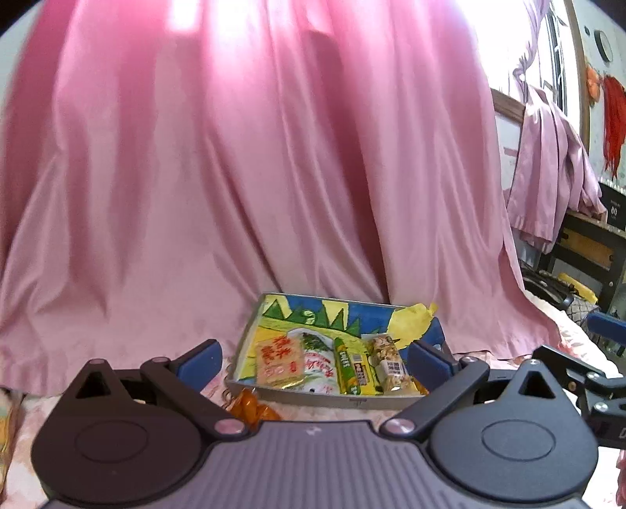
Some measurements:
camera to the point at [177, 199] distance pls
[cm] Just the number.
49.0
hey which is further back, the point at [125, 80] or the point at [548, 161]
point at [548, 161]
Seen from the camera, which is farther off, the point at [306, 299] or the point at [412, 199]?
point at [306, 299]
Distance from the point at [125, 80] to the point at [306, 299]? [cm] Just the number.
56.3
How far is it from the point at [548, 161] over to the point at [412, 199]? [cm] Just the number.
57.2
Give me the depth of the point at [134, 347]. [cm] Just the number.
41.9
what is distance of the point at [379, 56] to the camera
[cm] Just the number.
39.9
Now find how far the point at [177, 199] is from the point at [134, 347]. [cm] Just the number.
28.1
